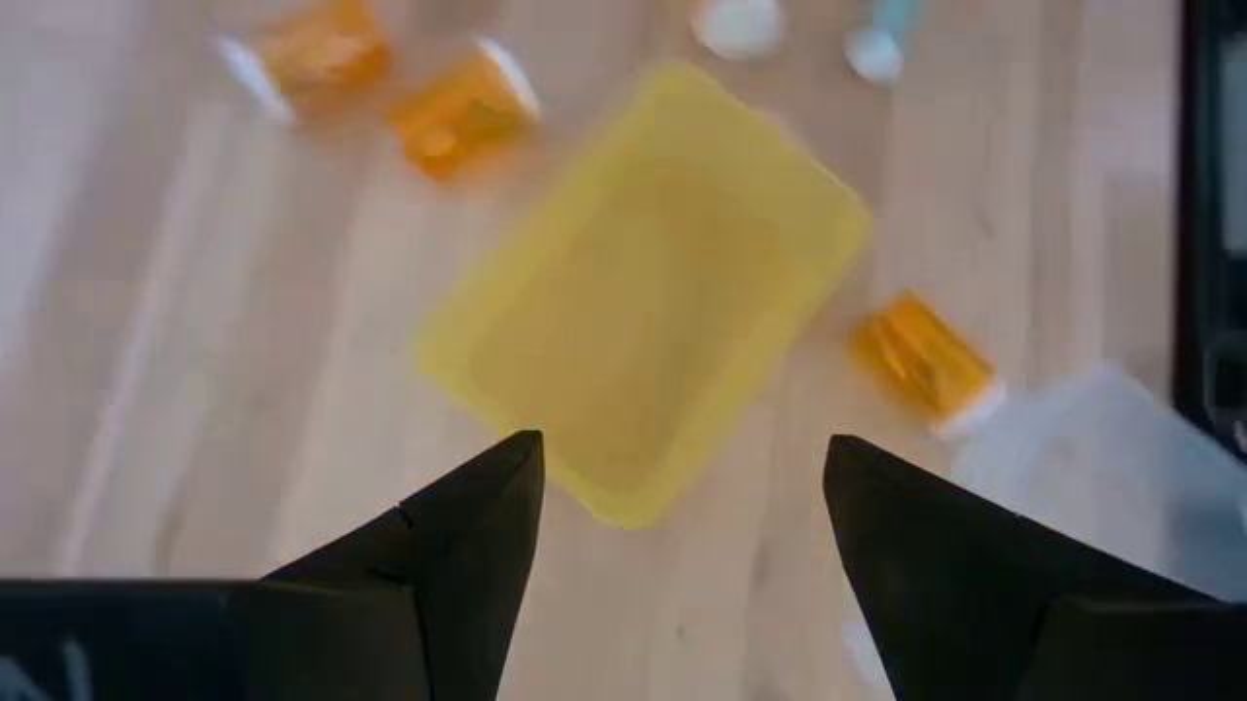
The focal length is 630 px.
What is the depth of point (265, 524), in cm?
30.1
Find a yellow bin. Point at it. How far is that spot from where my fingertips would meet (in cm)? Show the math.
Where the fingertips would meet: at (687, 468), depth ≈ 11.0 cm
Yellow bin: at (612, 333), depth ≈ 33.4 cm
Forward = object depth − fingertip depth = 33.4 − 11.0 = 22.4 cm
Right of the fingertips ≈ -1.9 cm
Down from the fingertips ≈ -3.2 cm
Total distance = √(forward² + right² + down²) = √(22.4² + (-1.9)² + (-3.2)²) = 22.7 cm
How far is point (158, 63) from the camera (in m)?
0.33
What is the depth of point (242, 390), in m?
0.31
